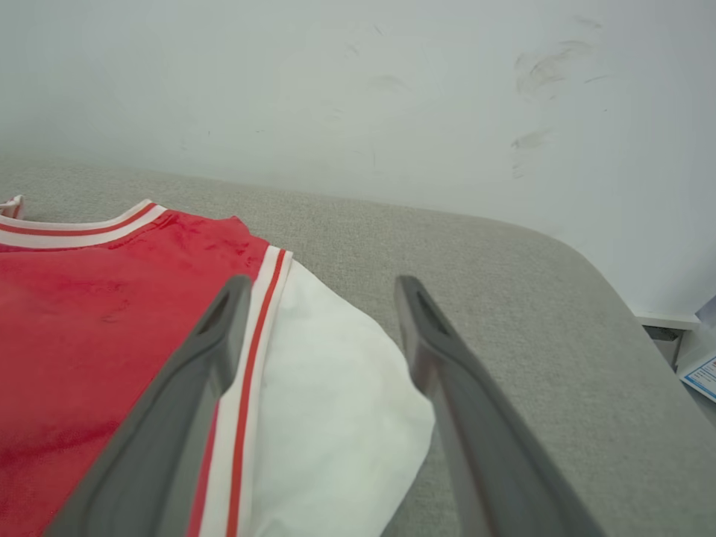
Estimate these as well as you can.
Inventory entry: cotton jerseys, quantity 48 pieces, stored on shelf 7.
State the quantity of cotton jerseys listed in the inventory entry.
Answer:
The entry lists 48 pieces.
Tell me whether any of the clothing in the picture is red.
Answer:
Yes, the main part of the garment is red.
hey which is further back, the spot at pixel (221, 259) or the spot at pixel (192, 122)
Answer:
spot at pixel (192, 122)
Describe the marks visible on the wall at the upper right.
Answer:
Faint grey-brown smudges
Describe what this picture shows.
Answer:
A red and white garment with striped trim lies on a grey surface in front of a scuffed white wall, with two grey gripper fingers reaching toward it.
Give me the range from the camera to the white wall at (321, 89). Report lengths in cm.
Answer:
46.2
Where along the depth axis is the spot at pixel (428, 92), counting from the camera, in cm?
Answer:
47.4
